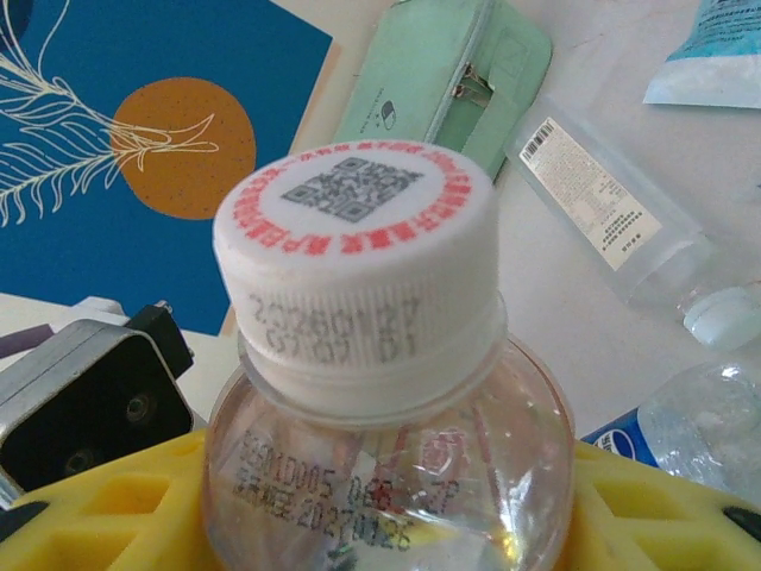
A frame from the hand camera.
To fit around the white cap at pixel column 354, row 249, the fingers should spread 0.036 metres.
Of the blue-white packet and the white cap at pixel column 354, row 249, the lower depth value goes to the white cap.
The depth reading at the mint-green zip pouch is 0.378 metres.
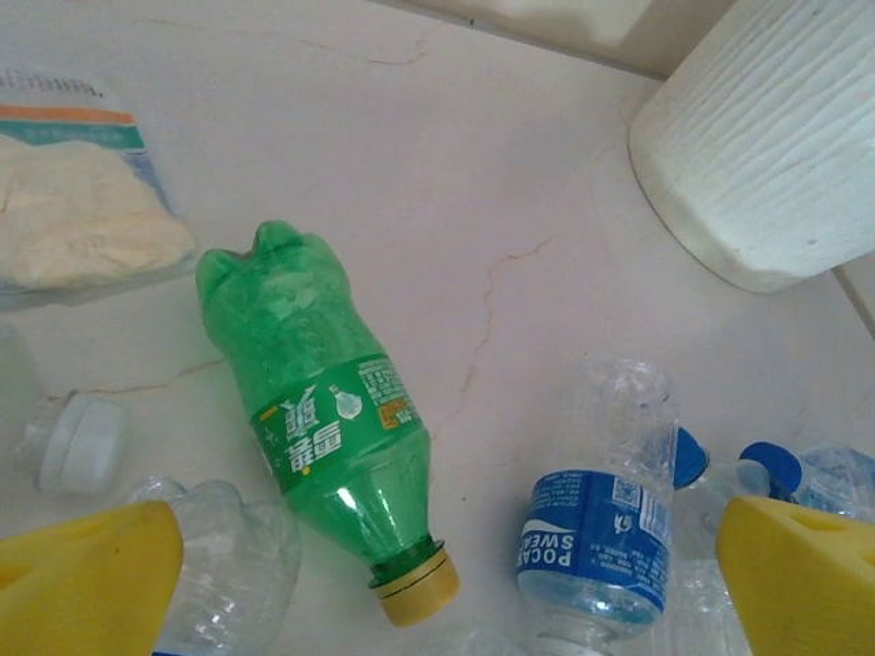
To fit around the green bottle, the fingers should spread 0.055 metres.
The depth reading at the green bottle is 0.185 metres.
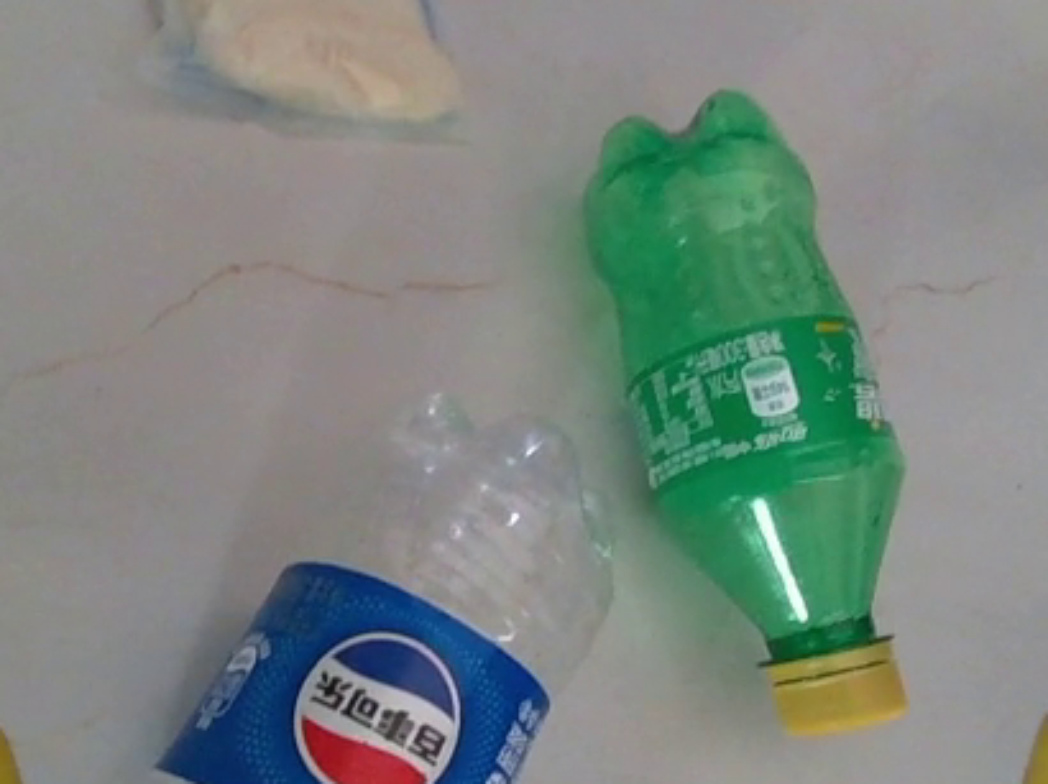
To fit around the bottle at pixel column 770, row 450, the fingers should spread 0.058 metres.
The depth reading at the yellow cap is 0.229 metres.
